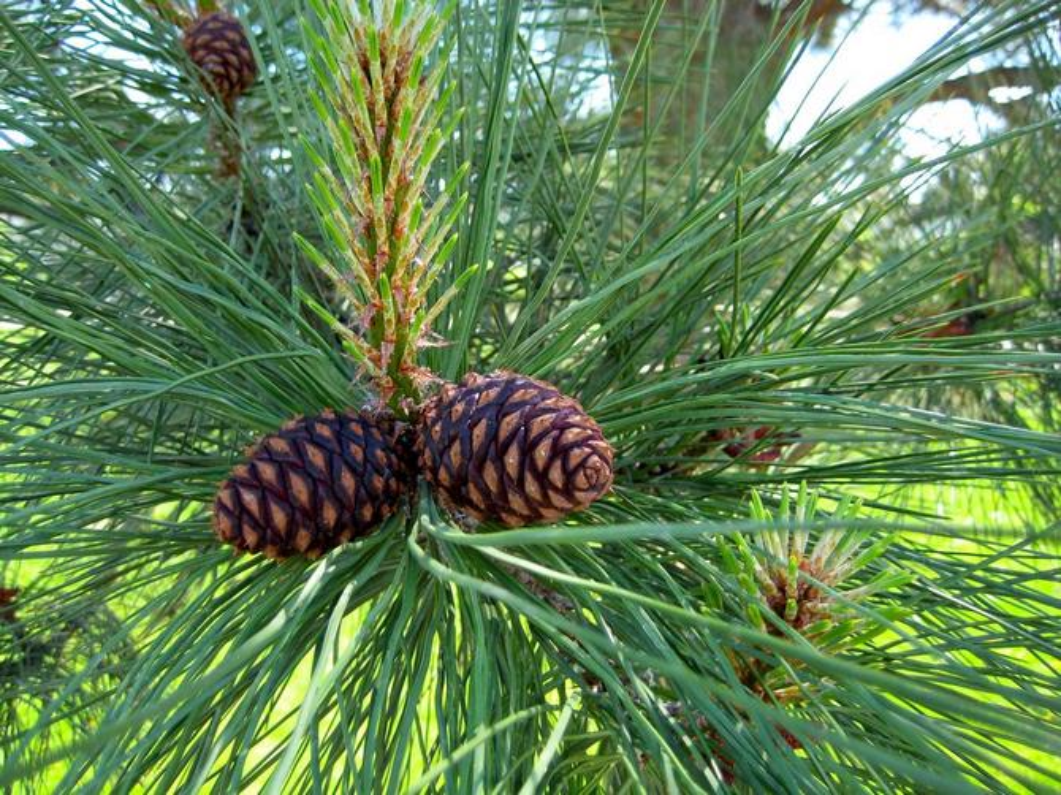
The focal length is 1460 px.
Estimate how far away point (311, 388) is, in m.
0.56
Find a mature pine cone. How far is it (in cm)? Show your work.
Location: (512, 450)
Opposite edges: (418, 428), (610, 474)
Size in pixels = √((610 − 418)² + (474 − 428)²) = 197 px
Real size ≈ 6.8 cm
Distance from the camera = focal length × real size / size in pixels = 1460 × 6.8 / 197 = 50.4 cm
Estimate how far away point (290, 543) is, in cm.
50.9
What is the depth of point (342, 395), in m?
0.56
